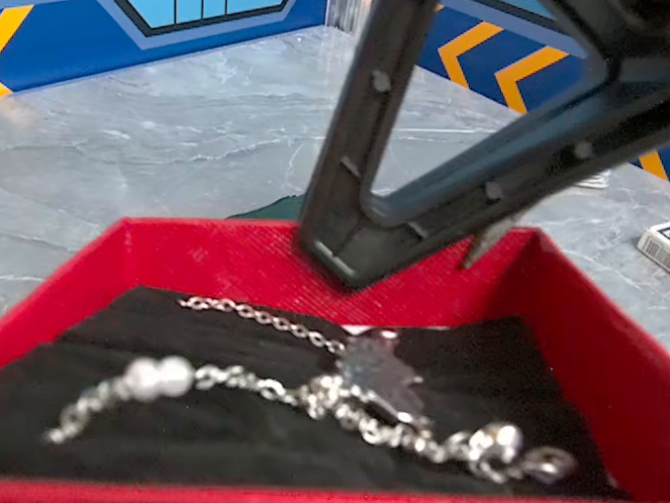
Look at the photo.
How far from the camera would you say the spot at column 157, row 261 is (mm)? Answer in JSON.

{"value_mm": 125}

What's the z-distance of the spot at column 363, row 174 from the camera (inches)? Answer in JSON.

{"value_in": 4.6}

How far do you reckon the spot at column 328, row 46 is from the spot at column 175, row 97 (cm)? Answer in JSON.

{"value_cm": 23.8}

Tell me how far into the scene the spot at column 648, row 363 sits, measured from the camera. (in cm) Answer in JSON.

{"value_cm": 8.2}

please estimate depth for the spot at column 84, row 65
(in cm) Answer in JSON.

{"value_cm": 65.3}

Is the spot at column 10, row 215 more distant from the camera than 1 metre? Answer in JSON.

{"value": false}

